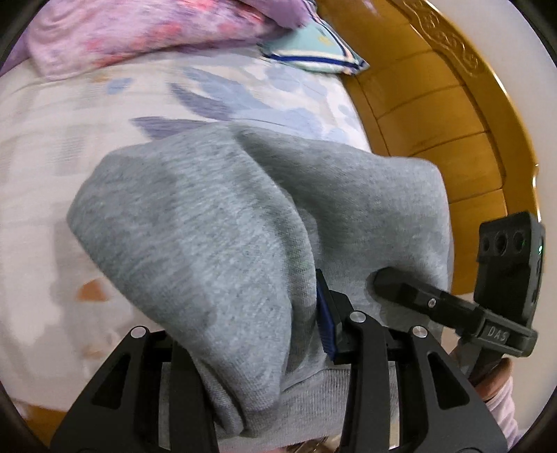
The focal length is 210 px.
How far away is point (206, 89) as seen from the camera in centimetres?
40.6

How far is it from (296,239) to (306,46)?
2.493 ft

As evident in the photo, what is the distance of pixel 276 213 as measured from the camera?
0.086m

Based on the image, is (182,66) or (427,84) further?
(427,84)

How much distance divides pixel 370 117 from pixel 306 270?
30.00 inches

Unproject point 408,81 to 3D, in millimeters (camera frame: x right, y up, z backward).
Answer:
(445, 495, -506)

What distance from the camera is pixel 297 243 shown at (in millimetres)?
90

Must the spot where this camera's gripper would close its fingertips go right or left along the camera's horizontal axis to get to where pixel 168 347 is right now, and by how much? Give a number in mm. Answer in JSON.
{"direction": "left", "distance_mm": 39}

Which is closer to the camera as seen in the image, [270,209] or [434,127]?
[270,209]

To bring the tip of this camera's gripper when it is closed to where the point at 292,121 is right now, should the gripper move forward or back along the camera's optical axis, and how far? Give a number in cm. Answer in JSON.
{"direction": "forward", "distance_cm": 38.4}

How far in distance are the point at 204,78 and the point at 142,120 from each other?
7.61 inches

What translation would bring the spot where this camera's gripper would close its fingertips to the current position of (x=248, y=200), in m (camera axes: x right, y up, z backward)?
(-0.011, 0.044, 0.049)

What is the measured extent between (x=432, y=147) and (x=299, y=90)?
44.7cm

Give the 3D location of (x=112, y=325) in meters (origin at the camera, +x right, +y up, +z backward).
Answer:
(-0.264, -0.157, -0.234)

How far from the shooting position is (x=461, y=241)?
0.454 m

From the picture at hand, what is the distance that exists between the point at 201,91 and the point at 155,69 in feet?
0.468

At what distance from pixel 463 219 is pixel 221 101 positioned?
28.20 inches

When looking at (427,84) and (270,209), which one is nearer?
(270,209)

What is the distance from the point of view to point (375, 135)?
651mm

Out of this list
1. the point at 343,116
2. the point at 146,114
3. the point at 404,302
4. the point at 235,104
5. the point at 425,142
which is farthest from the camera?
the point at 343,116

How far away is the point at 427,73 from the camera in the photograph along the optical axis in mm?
445

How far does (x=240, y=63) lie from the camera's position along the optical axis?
0.470 m

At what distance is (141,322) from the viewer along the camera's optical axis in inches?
10.34

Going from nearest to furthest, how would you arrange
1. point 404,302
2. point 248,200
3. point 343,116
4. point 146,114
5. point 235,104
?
point 248,200, point 404,302, point 146,114, point 235,104, point 343,116

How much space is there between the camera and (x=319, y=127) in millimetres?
558

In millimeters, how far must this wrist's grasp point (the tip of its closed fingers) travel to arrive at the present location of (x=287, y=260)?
47

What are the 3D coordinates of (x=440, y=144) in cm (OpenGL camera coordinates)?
(49.2, 24.8, -47.6)
